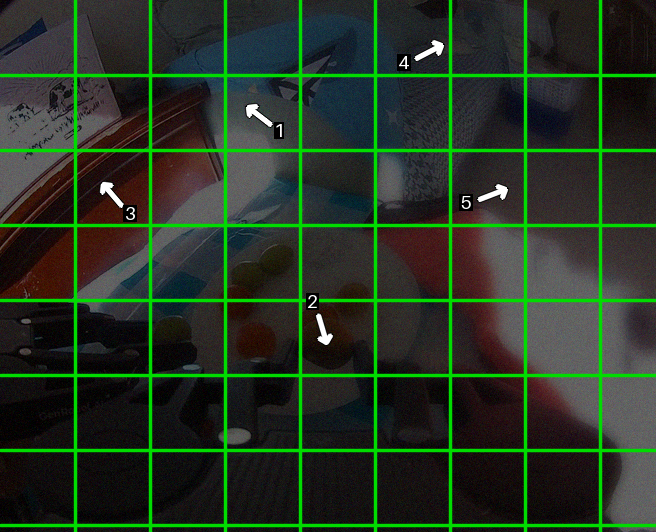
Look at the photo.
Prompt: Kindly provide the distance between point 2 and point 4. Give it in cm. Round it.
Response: 158cm.

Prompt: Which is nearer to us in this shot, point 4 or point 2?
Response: Point 2.

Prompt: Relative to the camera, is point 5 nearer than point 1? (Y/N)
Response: N.

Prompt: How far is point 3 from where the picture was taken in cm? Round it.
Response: 32cm.

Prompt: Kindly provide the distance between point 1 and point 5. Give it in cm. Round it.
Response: 94cm.

